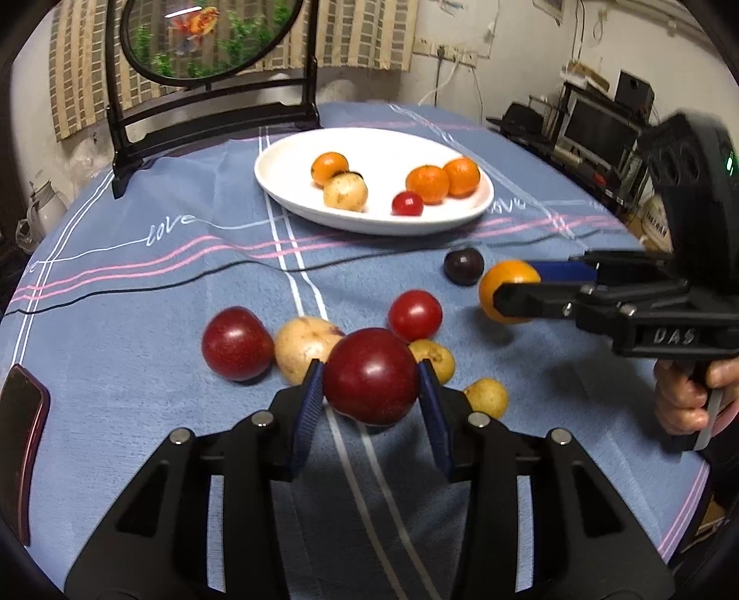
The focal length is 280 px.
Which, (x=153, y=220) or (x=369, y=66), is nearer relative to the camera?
(x=153, y=220)

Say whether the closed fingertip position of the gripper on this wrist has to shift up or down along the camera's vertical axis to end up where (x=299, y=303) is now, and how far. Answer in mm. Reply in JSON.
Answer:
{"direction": "up", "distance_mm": 29}

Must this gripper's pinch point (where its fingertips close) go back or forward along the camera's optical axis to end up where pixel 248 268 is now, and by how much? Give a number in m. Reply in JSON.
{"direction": "forward", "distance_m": 0.052}

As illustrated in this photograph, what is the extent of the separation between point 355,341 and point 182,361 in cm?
11.3

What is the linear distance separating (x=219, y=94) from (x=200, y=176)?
0.552 feet

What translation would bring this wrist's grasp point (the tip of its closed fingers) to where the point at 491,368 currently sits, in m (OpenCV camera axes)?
(0.076, 0.012, 0.030)

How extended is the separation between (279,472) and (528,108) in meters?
1.449

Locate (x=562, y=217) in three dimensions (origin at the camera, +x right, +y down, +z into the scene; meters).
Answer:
(0.250, -0.098, 0.296)

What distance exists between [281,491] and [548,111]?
167.4 cm

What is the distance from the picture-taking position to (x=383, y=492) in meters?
0.108

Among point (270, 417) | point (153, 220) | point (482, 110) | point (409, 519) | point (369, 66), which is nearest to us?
point (270, 417)

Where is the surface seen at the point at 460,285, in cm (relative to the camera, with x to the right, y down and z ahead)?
(6.9, -0.6, 20.8)

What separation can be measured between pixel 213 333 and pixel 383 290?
11.6cm

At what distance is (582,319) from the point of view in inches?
3.92

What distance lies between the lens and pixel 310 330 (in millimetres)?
138

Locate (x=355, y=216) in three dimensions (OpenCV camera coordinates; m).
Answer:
(-0.009, -0.053, 0.193)

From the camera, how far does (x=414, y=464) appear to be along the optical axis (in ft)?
0.391

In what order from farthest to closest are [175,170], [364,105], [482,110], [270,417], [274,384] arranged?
[482,110] > [364,105] > [175,170] > [274,384] > [270,417]

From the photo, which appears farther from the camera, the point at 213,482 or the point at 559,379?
the point at 559,379

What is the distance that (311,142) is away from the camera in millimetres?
327

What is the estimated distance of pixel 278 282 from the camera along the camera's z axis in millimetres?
180

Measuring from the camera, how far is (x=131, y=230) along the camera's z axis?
22.0 centimetres

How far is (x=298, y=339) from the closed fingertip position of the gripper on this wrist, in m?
0.037

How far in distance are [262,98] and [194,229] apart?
0.954 meters

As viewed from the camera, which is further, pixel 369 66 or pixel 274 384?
pixel 369 66

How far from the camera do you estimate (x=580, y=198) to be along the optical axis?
0.361m

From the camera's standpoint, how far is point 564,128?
1.097 meters
